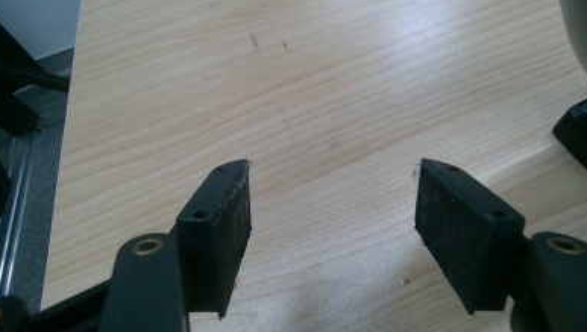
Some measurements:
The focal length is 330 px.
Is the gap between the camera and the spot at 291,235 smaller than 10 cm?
No.
